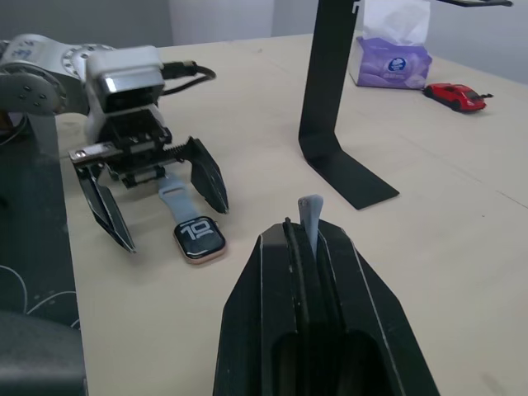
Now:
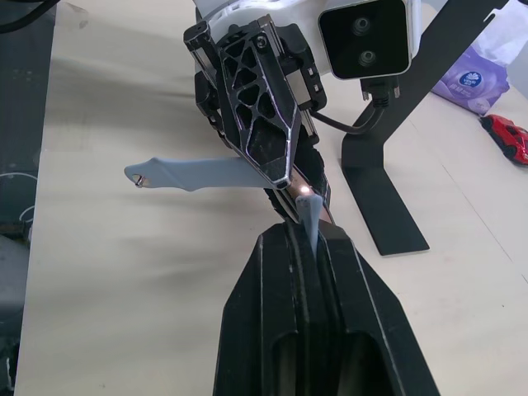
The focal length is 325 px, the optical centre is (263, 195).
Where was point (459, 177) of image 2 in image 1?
[414, 138]
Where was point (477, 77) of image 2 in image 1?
[401, 60]
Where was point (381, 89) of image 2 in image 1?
moved
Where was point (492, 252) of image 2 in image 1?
[461, 182]
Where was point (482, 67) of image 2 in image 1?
[401, 52]
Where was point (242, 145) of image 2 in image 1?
moved
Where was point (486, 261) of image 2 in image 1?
[457, 189]
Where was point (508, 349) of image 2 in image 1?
[496, 246]
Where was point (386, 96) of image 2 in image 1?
moved
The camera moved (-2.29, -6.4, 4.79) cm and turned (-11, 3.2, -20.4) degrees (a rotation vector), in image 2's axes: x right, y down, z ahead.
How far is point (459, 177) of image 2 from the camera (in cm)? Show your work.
In image 1: (414, 138)
Lens distortion: small
Without the rotation = (414, 138) rotated by (11, -3.2, 20.4) degrees = (419, 130)
Disparity in y = 130 − 177 = -47 px
Pixels from centre = 130 − 195 = -65 px
Depth = (focal length × move down − pixels from centre × move ahead) / disparity = (325 × (-6.4) − (-65) × 4.79) / (-47) = (-2080 − (-311.35)) / (-47) = -1768.65 / (-47) = 37.6 cm
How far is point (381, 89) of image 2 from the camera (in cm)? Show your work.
In image 1: it moved, so can't triangulate
Estimated depth ≈ 17.6 cm
